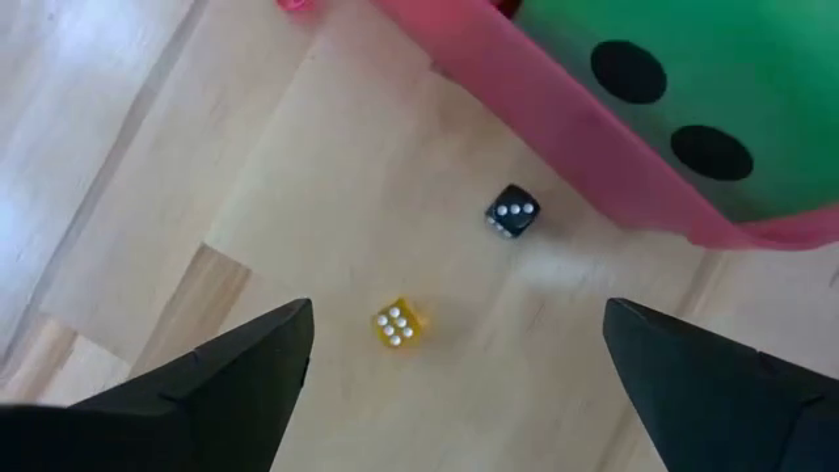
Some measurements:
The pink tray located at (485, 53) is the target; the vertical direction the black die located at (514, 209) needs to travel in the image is up.
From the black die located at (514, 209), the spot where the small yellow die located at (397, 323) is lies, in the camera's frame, 3.8 centimeters left, 3.7 centimeters down and 0.0 centimeters back.
